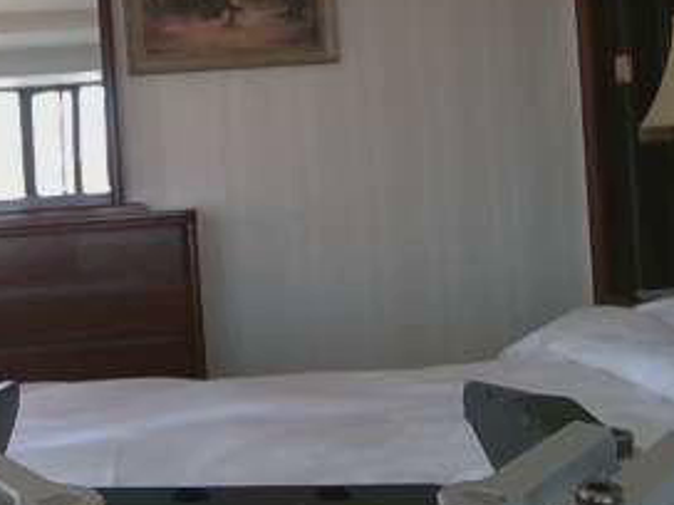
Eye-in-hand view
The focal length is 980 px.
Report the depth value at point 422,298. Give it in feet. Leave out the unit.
12.6
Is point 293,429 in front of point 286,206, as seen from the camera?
yep
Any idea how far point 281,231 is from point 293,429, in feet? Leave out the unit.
8.0
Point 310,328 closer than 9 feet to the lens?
nope
